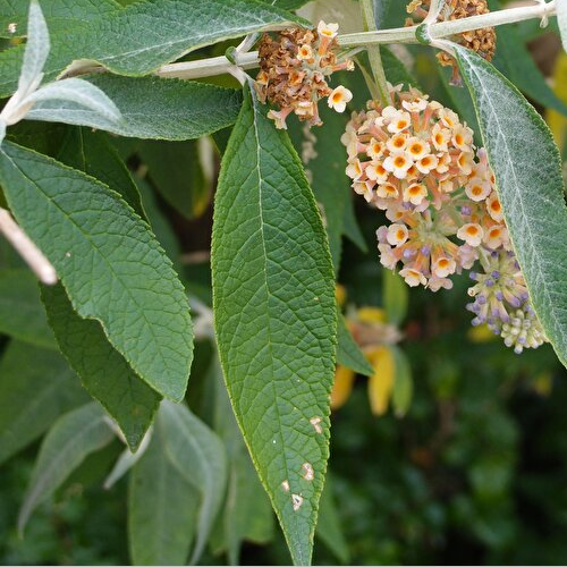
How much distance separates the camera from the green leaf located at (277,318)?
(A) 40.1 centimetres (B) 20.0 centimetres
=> (A) 40.1 centimetres
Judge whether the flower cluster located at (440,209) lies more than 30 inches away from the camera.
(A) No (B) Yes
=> (A) No
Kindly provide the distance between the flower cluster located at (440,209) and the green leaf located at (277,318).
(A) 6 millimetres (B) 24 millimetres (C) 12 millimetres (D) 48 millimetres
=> (D) 48 millimetres
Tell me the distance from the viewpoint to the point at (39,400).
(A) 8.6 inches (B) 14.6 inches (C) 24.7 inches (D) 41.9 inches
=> (C) 24.7 inches
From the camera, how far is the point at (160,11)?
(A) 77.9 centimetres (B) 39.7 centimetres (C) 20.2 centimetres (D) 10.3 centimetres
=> (B) 39.7 centimetres
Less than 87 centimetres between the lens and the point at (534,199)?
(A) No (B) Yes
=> (B) Yes
